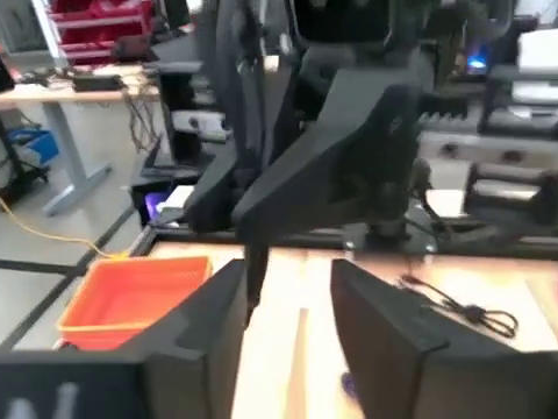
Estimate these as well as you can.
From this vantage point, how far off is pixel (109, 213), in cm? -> Maybe 241.6 cm.
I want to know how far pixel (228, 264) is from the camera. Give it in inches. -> The camera is 3.9 in from pixel (228, 264).
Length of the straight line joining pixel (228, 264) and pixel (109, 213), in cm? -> Just about 256.7 cm.
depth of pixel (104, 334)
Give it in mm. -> 377 mm.
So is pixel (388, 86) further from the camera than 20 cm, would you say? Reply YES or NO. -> NO
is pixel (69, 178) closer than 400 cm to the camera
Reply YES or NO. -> YES
